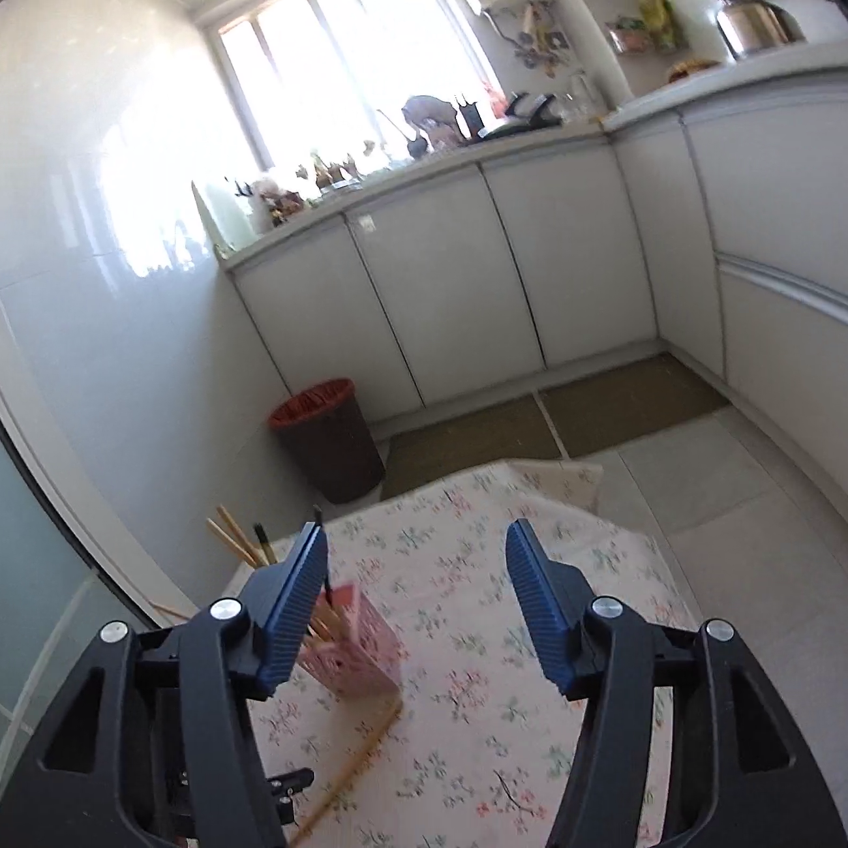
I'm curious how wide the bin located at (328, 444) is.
228 millimeters
